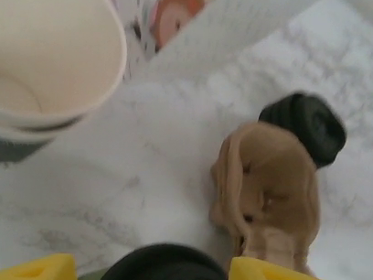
Am I, at my fingertips, closer than 10 centimetres to the loose black lid near x=304, y=127?
Answer:
no
